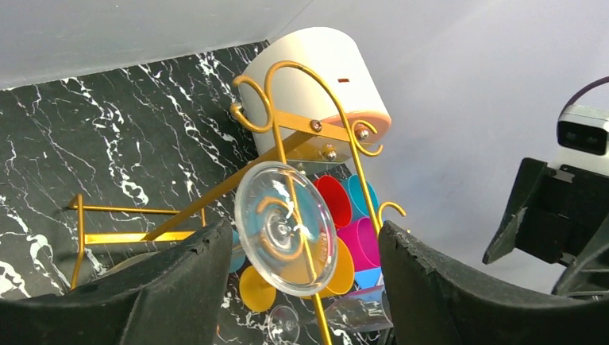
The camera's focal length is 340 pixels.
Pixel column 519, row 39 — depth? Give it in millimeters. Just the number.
690
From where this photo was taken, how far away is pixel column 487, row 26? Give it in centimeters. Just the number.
70.8
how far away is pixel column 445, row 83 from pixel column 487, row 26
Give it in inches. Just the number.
5.4
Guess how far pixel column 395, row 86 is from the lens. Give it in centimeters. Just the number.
84.1
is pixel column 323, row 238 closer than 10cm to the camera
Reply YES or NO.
NO.
